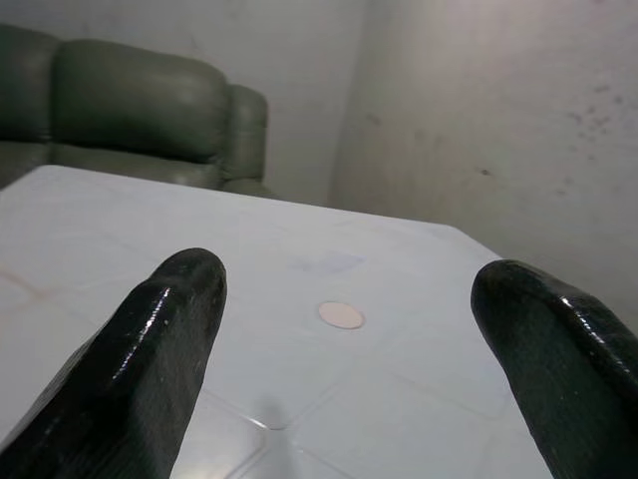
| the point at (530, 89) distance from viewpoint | 84.0 centimeters |
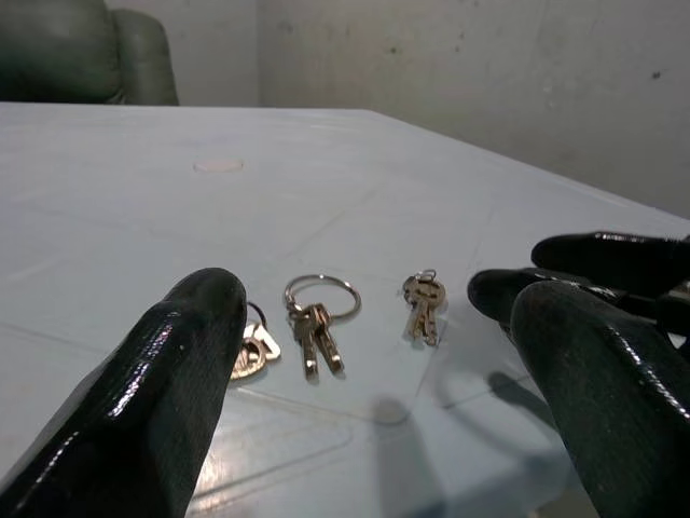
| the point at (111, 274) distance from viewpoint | 24.6 centimeters |
